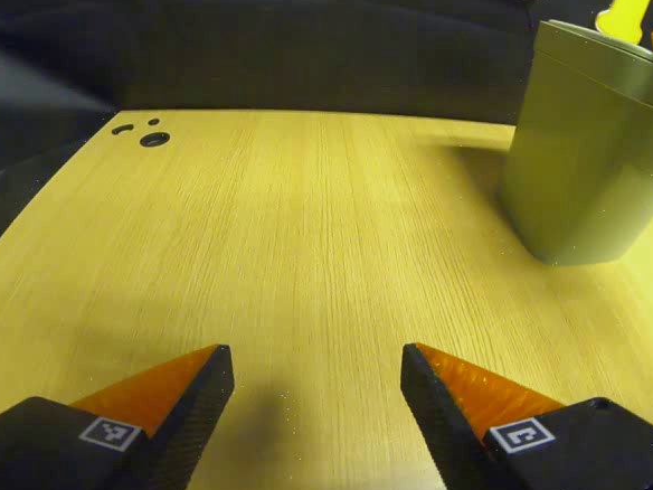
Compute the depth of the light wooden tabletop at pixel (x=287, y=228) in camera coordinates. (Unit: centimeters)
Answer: 40.8 cm
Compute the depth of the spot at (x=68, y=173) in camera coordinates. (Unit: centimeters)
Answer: 44.9 cm
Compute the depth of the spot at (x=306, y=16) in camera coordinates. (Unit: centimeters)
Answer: 43.9 cm
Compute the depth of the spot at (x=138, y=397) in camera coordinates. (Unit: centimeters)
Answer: 10.4 cm
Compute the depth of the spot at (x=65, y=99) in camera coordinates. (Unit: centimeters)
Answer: 49.7 cm
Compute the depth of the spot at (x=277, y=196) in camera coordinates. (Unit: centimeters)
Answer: 45.1 cm
